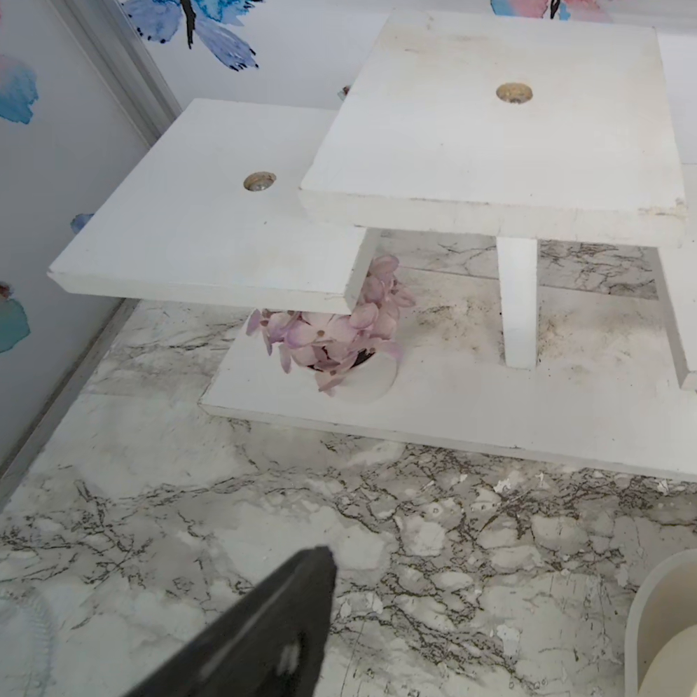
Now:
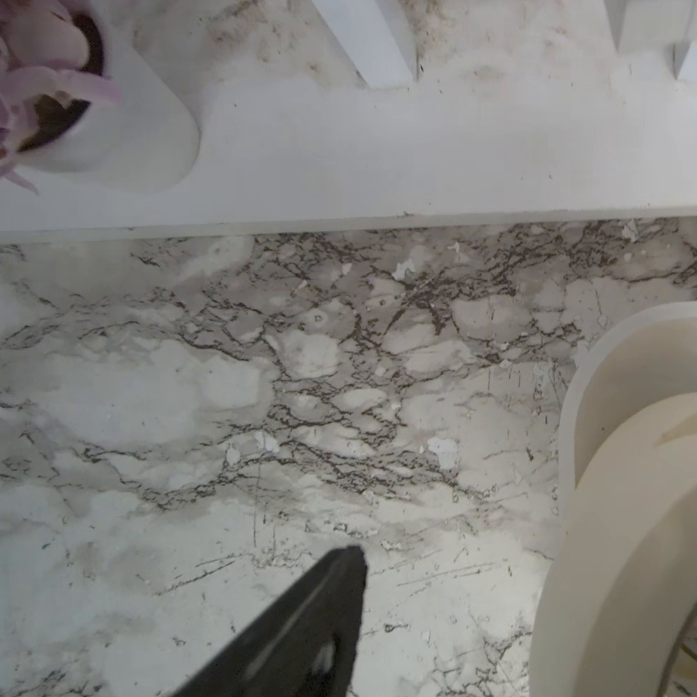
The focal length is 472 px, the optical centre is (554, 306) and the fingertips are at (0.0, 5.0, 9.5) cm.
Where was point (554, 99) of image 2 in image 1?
[619, 391]
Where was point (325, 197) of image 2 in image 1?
[465, 427]
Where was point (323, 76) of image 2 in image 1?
[478, 354]
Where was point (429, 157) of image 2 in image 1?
[536, 413]
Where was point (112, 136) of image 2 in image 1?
[368, 370]
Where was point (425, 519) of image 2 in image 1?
out of view
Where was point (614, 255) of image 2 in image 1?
[651, 502]
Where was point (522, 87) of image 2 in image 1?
[600, 381]
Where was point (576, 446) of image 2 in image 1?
[638, 655]
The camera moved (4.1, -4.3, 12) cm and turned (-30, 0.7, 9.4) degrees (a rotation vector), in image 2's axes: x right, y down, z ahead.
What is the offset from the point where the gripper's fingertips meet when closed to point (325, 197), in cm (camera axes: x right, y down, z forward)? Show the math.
Same point in image 1: (465, 427)
Lens distortion: small
With the camera's turn undone = (465, 427) rotated by (30, -0.7, -9.4) degrees = (459, 189)
Parallax in x = 459 - 325 = 134 px
Pixels from centre = 459 - 554 = -95 px
Depth = (focal length × move right - pixels from centre × move ahead) / parallax = (472 × 4.1 - (-95) × 12) / 134 = (1935.2 - (-1140)) / 134 = 3075.2 / 134 = 22.9 cm
Right of the camera ≈ -11.2 cm
Down from the camera ≈ -5.0 cm
From the fingertips = (right, down, depth) - fingertips = (-11.2, -5.0, 22.9) - (0.0, 5.0, 9.5) = (-11.2, -10.0, 13.4) cm
Is that point where the fingertips would close? no
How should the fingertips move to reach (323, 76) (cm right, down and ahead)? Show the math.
Same point in image 1: (478, 354)
Lens distortion: small
With the camera's turn undone = (478, 354) rotated by (30, -0.7, -9.4) degrees = (453, 109)
Parallax in x = 453 - 323 = 130 px
Pixels from centre = 453 - 554 = -101 px
Depth = (focal length × move right - pixels from centre × move ahead) / parallax = (472 × 4.1 - (-101) × 12) / 130 = (1935.2 - (-1212)) / 130 = 3147.2 / 130 = 24.2 cm
Right of the camera ≈ -11.9 cm
Down from the camera ≈ -11.1 cm
From the fingertips = (right, down, depth) - fingertips = (-11.9, -11.1, 24.2) - (0.0, 5.0, 9.5) = (-11.9, -16.1, 14.7) cm
Is that point where the fingertips would close? no
